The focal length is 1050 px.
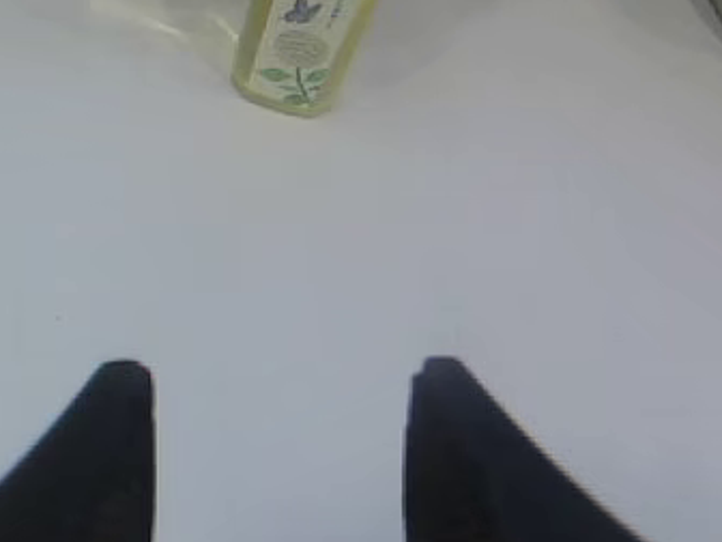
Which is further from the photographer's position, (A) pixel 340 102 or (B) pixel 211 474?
(A) pixel 340 102

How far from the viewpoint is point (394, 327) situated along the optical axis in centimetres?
48.1

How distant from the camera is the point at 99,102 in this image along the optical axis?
50.1cm

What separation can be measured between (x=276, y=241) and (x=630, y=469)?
0.18m

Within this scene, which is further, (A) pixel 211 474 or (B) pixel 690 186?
(B) pixel 690 186

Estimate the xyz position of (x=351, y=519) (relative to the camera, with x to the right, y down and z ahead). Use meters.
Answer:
(-0.004, 0.095, 0.423)

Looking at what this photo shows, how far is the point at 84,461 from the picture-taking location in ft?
0.31

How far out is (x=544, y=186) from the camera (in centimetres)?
56.0

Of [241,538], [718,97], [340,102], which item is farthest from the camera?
[718,97]

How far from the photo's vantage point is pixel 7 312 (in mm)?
424

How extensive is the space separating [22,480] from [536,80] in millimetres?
550

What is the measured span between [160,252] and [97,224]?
0.03m

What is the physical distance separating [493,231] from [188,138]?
6.20 inches

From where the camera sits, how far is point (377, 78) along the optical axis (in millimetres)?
571

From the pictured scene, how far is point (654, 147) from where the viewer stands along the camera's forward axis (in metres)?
0.60

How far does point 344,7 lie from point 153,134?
11.1cm

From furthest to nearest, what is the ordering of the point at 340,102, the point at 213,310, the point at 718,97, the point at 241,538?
the point at 718,97 → the point at 340,102 → the point at 213,310 → the point at 241,538

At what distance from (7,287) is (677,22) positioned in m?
0.46

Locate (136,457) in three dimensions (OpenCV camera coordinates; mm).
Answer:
(-22, 18, 104)

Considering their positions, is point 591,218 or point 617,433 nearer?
point 617,433

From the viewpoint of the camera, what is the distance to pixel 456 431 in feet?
0.34

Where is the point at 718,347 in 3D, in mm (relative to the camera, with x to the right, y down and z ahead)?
(168, 35, 530)

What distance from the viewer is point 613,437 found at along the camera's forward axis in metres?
0.48
